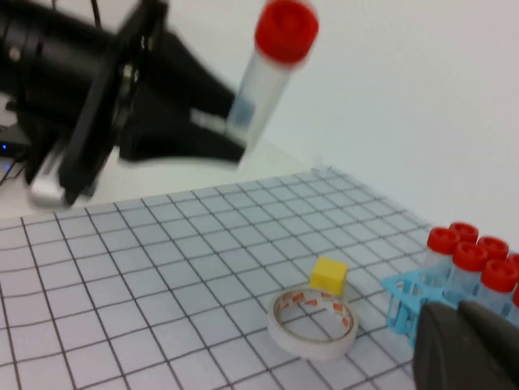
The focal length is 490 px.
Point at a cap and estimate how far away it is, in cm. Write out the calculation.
Location: (442, 241)
Edge pixels: (429, 236), (456, 245)
Span in the image = sqrt((456 - 429)^2 + (245 - 236)^2) = 28 px
Physical span ≈ 2.6 cm
Distance from the camera = focal length * physical span / span in the image = 490 * 2.6 / 28 = 45.5 cm
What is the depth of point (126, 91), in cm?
27.8
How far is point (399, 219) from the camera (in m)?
0.717
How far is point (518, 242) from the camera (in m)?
0.634
